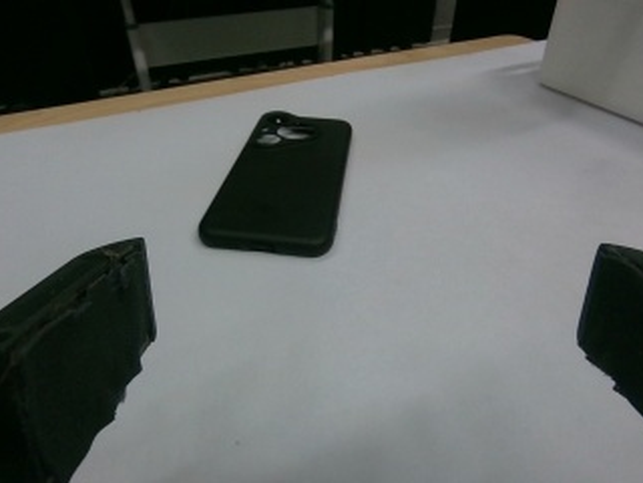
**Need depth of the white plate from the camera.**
There isn't a white plate in this view.

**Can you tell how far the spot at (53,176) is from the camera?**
roughly 30.5 centimetres

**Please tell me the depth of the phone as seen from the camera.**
roughly 28.2 centimetres

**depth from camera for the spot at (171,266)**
roughly 23.7 centimetres

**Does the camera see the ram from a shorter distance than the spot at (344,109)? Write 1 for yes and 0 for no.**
No ram in view, so I can't say.

